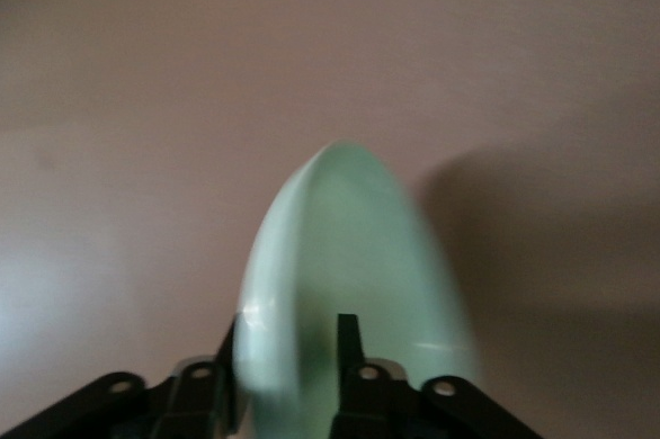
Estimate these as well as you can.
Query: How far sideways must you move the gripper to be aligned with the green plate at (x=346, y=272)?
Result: For the fingers to line up with the green plate at (x=346, y=272), the hand should shift 0.022 metres right.
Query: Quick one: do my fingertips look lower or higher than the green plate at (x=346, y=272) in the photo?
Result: In the photo, the fingertips appear lower than the green plate at (x=346, y=272).
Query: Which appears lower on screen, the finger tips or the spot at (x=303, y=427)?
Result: The spot at (x=303, y=427) is lower in the photo.
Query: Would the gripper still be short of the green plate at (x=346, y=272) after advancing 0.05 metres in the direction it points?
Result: Nope.
